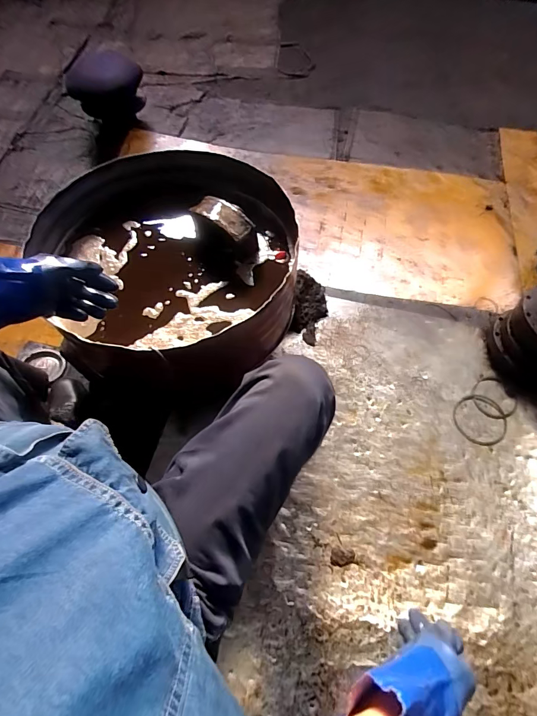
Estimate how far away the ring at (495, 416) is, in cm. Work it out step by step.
Edges: (454, 406), (505, 434)
Actual size ≈ 15.6 cm
Size in the image = √((505 − 454)² + (434 − 406)²) = 58 px
Focal length ≈ 370 px
Distance from the camera = focal length × actual size / size in the image = 370 × 15.6 / 58 = 99.5 cm
